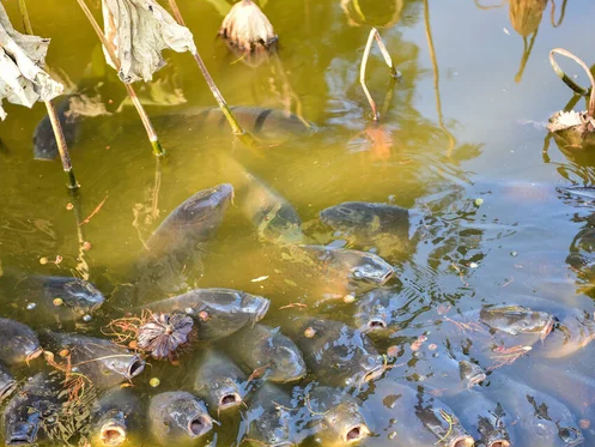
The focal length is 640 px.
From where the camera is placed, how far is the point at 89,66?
579 cm

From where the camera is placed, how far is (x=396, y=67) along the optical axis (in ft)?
17.7

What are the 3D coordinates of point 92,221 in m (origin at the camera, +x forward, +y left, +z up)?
(4.37, 1.38, 0.02)

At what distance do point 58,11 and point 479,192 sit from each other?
15.4 ft

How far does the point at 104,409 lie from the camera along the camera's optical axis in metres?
3.19

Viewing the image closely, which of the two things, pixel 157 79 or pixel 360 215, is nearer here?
pixel 360 215

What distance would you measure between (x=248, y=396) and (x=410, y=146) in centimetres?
224

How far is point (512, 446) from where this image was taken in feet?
9.51

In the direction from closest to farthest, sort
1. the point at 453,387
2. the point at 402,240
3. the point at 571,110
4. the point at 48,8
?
the point at 453,387 → the point at 402,240 → the point at 571,110 → the point at 48,8

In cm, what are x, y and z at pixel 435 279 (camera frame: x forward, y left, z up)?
(366, -79, -32)

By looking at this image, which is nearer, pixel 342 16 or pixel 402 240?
pixel 402 240

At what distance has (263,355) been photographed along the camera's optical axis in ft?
11.0

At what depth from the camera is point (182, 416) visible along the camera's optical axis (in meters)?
3.09

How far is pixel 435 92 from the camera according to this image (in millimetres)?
5041

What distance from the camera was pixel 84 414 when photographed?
320 cm

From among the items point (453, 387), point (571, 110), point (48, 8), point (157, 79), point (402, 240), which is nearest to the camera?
point (453, 387)

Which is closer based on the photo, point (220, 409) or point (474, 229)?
point (220, 409)

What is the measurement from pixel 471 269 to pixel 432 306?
36cm

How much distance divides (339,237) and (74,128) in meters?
2.42

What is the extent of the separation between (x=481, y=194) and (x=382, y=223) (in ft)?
2.32

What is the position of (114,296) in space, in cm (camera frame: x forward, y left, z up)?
(383, 108, -43)

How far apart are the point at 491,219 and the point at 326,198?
1.07 m

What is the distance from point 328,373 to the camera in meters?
3.26
